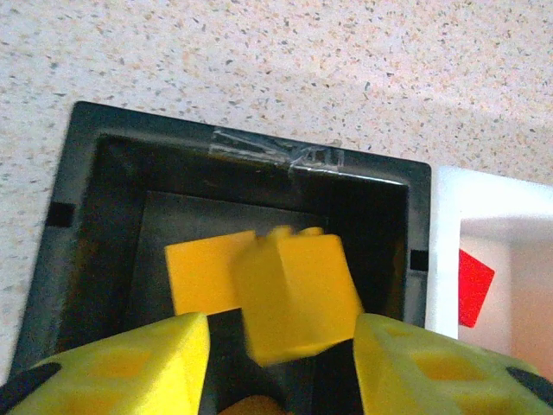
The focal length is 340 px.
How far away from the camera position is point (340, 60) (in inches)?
8.25

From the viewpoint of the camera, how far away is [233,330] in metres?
0.170

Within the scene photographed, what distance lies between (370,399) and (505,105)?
0.762 ft

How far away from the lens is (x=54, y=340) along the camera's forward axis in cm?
9.0

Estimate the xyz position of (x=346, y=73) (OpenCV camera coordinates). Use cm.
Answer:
(4.3, -8.3, 20.9)

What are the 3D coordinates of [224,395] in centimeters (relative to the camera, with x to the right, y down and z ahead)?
(-2.6, 9.3, 16.4)

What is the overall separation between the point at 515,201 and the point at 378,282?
6.0 cm

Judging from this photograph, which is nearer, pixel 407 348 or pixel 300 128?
pixel 407 348

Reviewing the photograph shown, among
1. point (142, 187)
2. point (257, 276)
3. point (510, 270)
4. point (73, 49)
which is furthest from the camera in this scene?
point (510, 270)

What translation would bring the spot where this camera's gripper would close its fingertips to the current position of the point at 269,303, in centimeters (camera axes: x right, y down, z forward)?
(-0.4, -0.1, 2.3)

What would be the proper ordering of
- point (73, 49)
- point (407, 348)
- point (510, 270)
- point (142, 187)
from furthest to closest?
point (510, 270) > point (73, 49) > point (142, 187) > point (407, 348)

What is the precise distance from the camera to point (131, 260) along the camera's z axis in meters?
0.158

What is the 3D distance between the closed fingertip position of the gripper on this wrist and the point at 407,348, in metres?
0.036

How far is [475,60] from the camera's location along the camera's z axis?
0.230 meters

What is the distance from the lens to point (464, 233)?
8.06 inches

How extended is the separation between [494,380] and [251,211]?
13.6 centimetres

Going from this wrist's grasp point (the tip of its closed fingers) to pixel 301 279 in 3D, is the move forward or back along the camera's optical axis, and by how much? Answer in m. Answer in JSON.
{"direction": "forward", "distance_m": 0.021}

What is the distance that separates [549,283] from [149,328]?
20.9cm

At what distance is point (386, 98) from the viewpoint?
0.694ft

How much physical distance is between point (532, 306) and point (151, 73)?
0.253 m

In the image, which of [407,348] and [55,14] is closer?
[407,348]

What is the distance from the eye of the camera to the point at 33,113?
171 mm

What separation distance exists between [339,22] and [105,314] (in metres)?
0.209

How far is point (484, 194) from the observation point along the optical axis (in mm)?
122

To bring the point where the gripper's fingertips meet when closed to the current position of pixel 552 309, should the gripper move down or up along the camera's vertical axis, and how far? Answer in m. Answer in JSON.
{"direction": "down", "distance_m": 0.021}

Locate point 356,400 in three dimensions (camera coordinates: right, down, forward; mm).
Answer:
(31, 75, 129)

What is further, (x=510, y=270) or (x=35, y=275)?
(x=510, y=270)
